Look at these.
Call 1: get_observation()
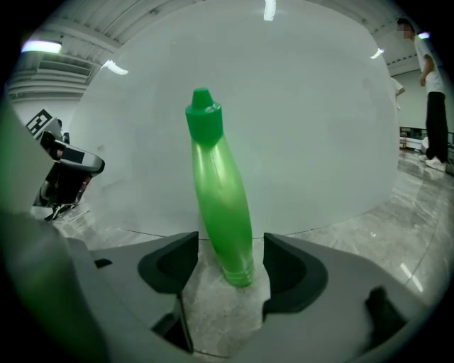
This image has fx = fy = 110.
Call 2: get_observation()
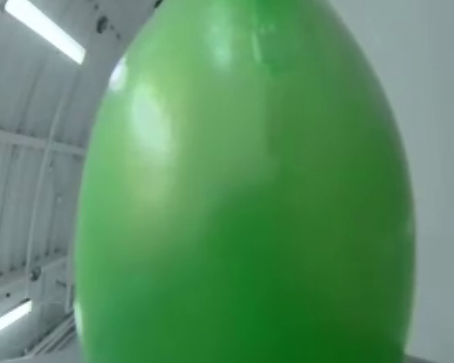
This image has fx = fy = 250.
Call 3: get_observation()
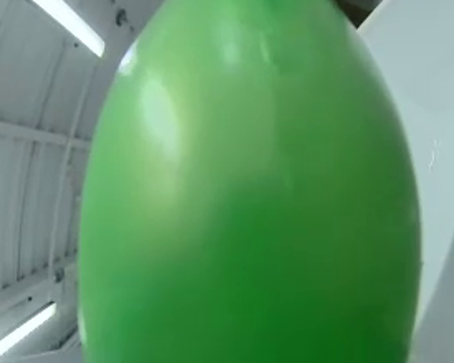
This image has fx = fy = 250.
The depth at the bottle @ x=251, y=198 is 7.4 centimeters.
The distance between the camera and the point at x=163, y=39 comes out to 8.5 centimeters.
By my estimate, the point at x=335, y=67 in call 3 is 8.1 centimeters from the camera.
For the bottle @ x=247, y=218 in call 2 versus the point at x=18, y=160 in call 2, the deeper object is the point at x=18, y=160 in call 2.
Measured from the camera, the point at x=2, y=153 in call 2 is 212.3 centimeters away.
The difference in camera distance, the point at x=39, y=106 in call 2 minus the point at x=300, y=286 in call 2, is 244.0 centimeters.
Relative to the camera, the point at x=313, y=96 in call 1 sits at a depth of 17.1 centimeters.
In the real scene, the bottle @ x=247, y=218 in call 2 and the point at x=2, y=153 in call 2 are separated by 315.6 centimeters, point to point.
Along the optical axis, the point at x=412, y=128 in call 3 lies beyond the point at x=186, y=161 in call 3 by 34.4 centimeters.
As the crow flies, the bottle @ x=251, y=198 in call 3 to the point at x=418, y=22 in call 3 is 68.2 centimeters.
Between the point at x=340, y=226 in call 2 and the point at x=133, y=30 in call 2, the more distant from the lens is the point at x=133, y=30 in call 2.
